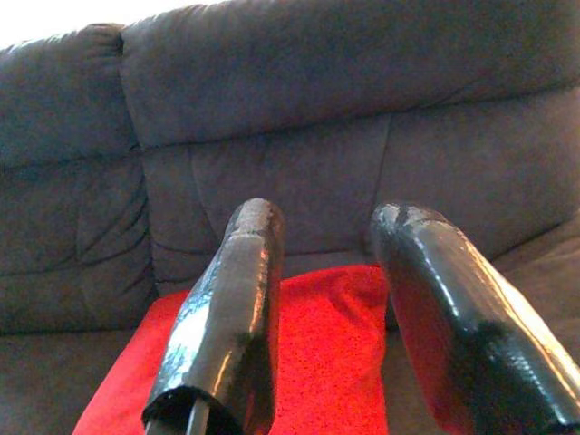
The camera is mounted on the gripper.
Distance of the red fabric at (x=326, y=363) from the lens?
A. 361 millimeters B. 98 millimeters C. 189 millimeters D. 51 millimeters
A
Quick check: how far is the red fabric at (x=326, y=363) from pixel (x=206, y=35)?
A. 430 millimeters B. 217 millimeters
A
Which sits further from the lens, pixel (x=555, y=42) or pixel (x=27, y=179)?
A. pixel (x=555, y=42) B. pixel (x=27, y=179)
B
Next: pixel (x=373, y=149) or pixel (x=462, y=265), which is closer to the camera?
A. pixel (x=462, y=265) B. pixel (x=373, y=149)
A
